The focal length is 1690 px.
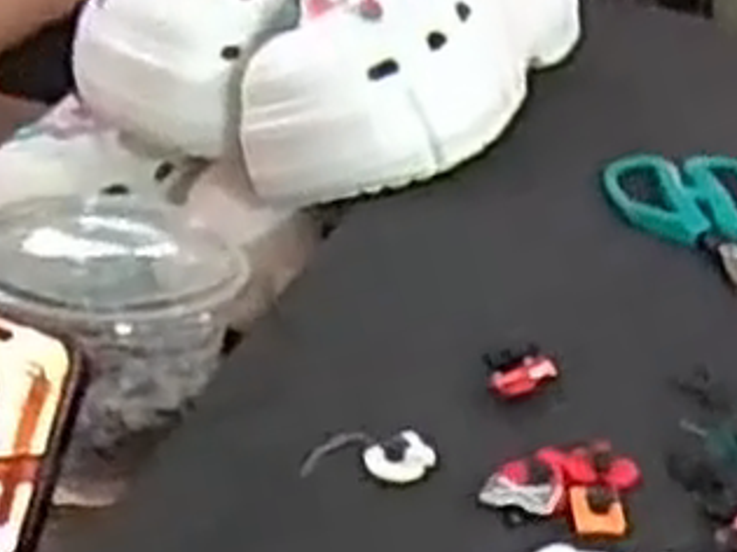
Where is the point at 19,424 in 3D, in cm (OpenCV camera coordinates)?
(-12.6, 5.4, 62.2)

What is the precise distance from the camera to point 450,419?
2.112 ft

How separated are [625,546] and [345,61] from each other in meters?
0.315

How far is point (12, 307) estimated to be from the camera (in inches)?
25.36

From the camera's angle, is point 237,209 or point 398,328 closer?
point 398,328

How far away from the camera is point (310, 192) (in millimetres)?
824

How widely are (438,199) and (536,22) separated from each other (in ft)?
0.472

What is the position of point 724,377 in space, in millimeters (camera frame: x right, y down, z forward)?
(146, 42, 684)

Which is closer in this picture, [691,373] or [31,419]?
[31,419]

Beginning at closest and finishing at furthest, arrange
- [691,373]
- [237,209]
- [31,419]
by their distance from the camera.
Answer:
[31,419] → [691,373] → [237,209]

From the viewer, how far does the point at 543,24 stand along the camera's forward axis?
0.911m

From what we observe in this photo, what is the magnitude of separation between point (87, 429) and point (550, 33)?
380mm

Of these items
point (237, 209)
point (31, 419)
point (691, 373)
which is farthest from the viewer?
point (237, 209)

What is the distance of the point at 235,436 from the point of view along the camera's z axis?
64.3 centimetres

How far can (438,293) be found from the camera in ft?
2.418

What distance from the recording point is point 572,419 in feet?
2.128

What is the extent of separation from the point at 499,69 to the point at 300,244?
134 mm

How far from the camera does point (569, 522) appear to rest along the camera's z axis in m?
0.587

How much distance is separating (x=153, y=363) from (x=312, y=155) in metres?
0.177

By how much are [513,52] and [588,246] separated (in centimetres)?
14.4

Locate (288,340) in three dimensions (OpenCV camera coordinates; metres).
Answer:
(-0.033, 0.027, 0.714)

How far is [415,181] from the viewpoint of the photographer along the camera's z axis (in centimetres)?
81.6
